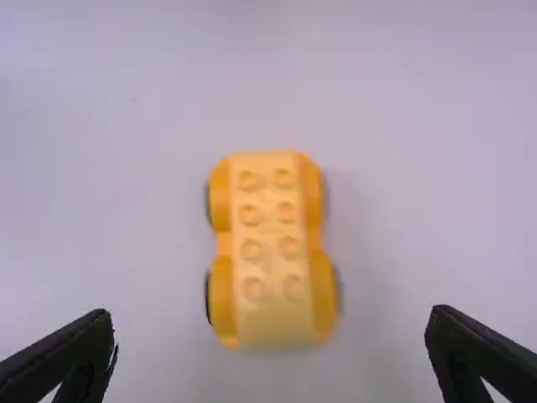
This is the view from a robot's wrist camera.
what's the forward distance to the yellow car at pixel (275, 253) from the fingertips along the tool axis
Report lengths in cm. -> 4.8 centimetres.
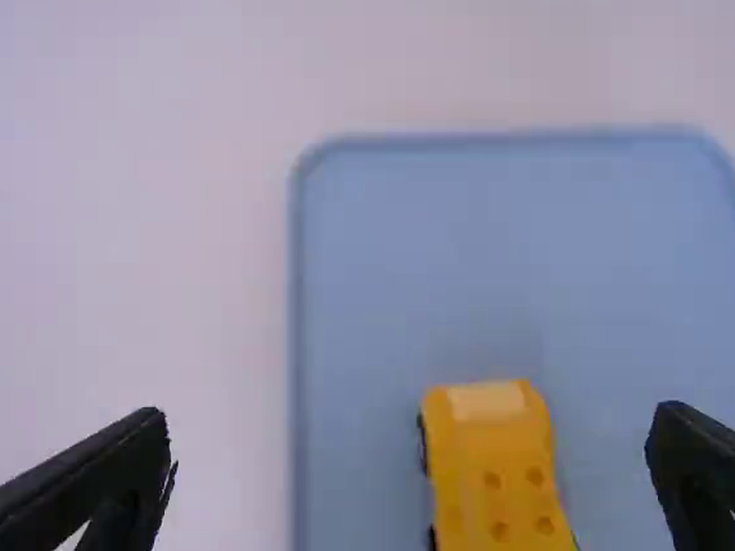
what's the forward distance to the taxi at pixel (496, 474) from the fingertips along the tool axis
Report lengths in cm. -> 6.6 centimetres.
